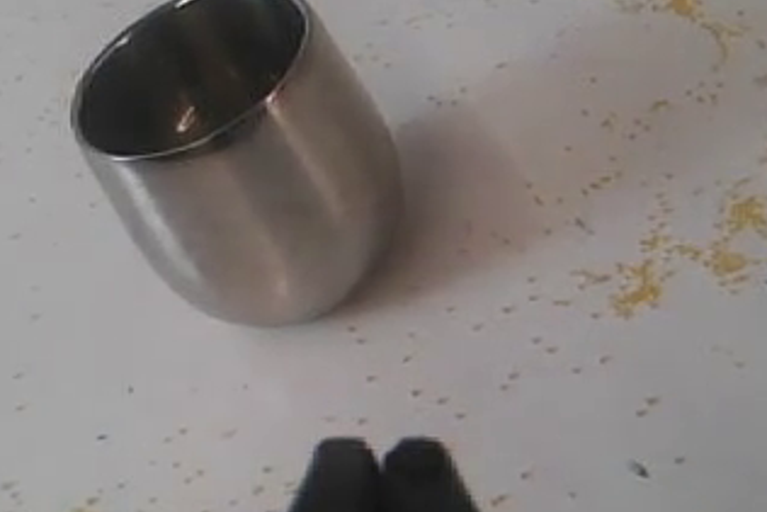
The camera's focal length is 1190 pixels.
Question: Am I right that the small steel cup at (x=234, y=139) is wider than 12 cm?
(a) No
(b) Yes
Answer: a

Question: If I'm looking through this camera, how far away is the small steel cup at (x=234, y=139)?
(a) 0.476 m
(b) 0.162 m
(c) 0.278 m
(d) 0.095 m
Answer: c

